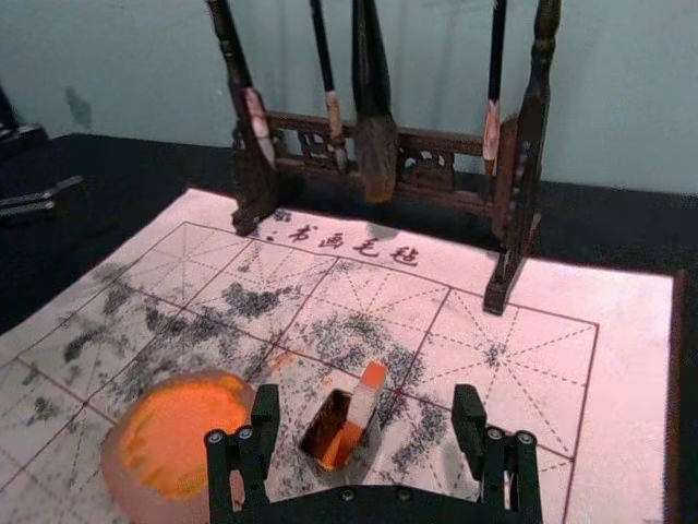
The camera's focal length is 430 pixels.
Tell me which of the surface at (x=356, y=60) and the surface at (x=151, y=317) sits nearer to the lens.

surface at (x=356, y=60)

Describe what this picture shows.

A gripper reaches over an ink-stained calligraphy mat with a small orange-tipped object, a round item with an orange surface, and a dark rack of hanging brushes behind them.

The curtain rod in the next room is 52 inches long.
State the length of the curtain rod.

The curtain rod is 52 inches long.

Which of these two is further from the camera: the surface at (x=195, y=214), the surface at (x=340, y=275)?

surface at (x=195, y=214)

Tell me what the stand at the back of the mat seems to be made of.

It seems to be made of dark carved wood.

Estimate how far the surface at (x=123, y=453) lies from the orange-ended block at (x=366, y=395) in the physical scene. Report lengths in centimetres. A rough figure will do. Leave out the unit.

16

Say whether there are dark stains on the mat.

Yes, there are.

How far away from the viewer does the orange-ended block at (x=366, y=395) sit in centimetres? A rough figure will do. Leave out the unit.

19

